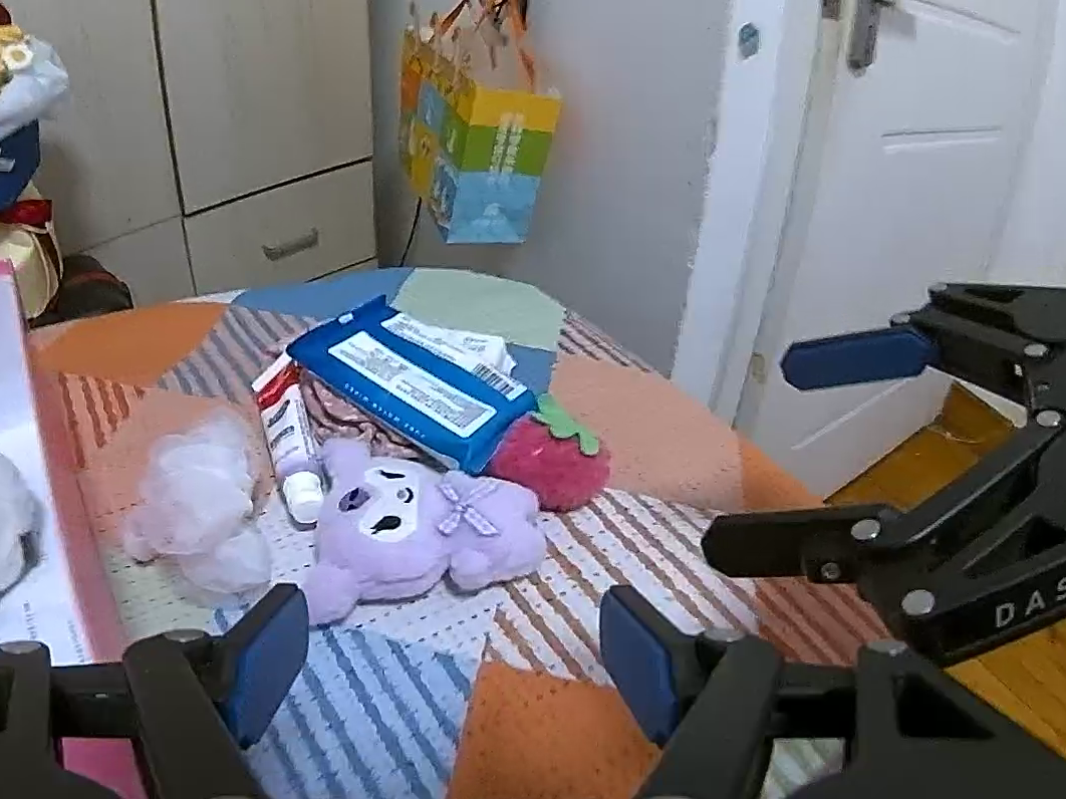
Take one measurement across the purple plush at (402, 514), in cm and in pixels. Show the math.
Physical span ≈ 9.6 cm
Opposite edges: (317, 533), (524, 488)
Apparent span = √((524 − 317)² + (533 − 488)²) = 212 px
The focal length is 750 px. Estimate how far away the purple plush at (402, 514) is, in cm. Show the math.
Distance = focal length × physical span / apparent span = 750 × 9.6 / 212 = 34.0 cm
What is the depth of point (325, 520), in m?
0.33
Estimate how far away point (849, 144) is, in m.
0.72
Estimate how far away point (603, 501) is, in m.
0.38
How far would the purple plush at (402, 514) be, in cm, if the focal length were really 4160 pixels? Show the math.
Distance = focal length × physical span / apparent span = 4160 × 9.6 / 212 = 188.4 cm
